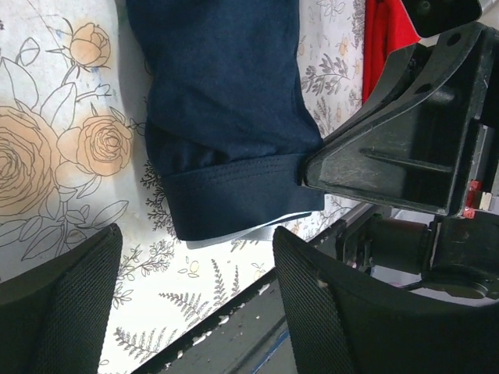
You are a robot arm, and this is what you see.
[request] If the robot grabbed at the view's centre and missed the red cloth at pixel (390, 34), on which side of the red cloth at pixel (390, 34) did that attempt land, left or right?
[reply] left
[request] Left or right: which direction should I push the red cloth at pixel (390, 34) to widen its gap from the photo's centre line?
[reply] right
